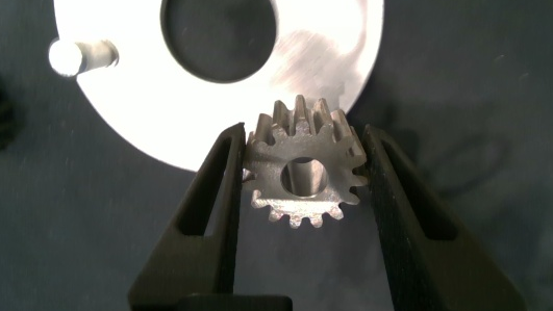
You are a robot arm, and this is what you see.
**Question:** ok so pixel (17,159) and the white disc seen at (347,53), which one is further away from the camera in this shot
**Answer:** pixel (17,159)

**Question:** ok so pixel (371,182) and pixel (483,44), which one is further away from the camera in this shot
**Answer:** pixel (483,44)

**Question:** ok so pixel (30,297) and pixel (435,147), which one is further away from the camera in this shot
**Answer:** pixel (30,297)

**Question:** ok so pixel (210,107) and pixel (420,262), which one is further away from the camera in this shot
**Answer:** pixel (210,107)

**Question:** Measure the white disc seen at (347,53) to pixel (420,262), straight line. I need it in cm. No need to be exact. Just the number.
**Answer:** 10

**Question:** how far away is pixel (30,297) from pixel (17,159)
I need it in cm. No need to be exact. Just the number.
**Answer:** 9

